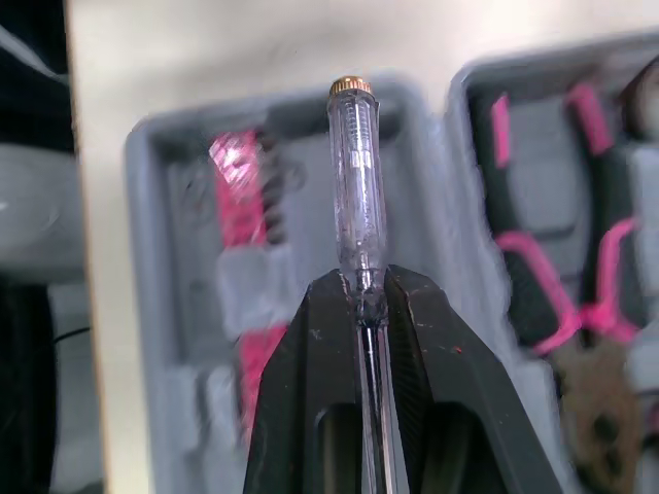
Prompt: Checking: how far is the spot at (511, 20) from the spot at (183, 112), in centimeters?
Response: Roughly 14.2 cm

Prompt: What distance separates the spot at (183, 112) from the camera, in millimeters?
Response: Roughly 158 mm

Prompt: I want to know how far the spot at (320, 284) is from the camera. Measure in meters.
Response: Roughly 0.085 m

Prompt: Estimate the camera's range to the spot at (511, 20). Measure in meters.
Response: Roughly 0.170 m

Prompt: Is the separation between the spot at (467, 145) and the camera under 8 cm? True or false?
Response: False

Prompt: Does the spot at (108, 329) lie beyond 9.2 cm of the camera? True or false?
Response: True

